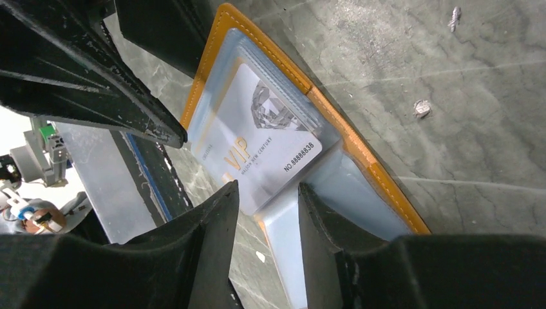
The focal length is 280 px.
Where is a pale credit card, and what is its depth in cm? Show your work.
Location: (256, 146)
Opposite edges: (212, 102), (287, 182)
Size in the image = sqrt((287 - 212)^2 + (182 - 102)^2) = 110 px
True size: about 6.4 cm
Depth = focal length * true size / size in the image = 280 * 6.4 / 110 = 16.3 cm
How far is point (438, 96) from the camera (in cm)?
9.6
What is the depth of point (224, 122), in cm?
16.1
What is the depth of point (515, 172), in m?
0.088
